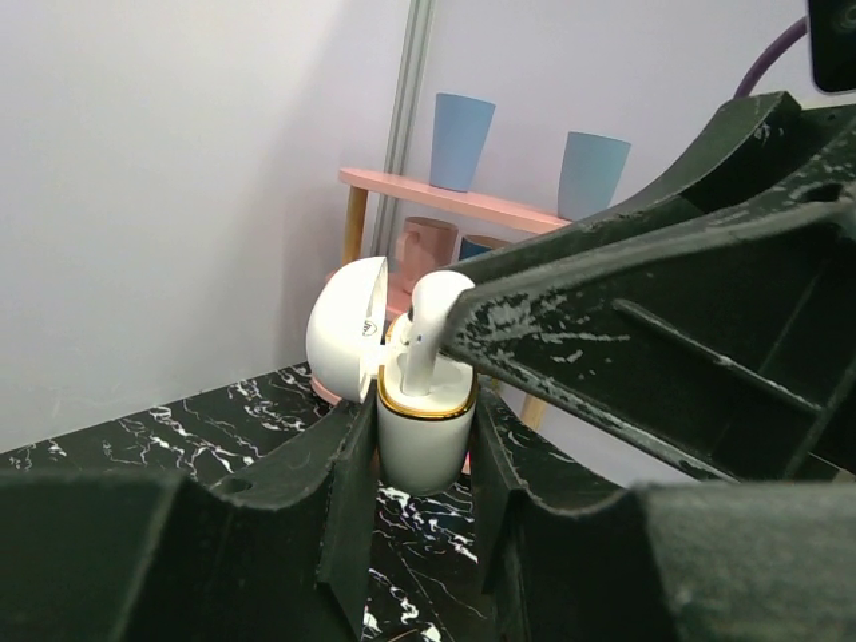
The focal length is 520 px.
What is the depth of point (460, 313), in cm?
9.4
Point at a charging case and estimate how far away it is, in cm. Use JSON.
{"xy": [423, 431], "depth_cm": 10.9}
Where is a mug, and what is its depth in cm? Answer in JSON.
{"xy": [425, 240], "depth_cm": 76.4}
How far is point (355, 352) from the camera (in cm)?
10.9
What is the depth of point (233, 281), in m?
0.777
